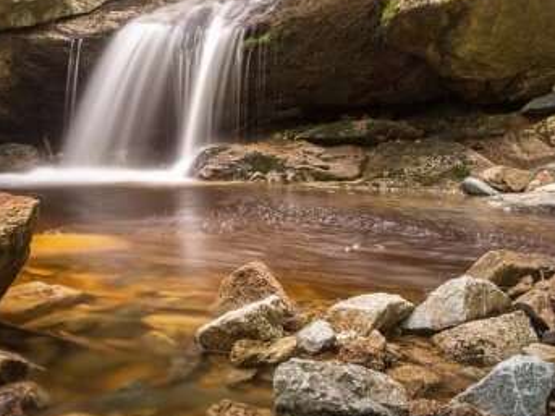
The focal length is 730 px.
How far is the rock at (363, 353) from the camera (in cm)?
319.1
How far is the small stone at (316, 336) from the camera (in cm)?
326.8
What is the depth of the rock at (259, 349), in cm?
325.4
